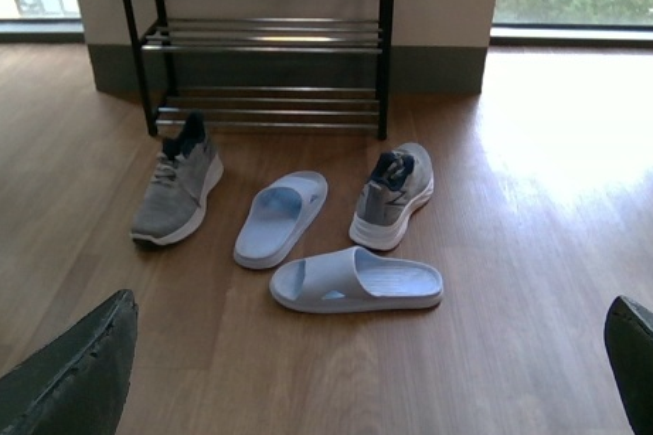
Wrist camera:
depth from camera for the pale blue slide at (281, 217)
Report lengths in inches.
About 36.5 inches
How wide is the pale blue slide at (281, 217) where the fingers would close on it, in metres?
About 0.107 metres
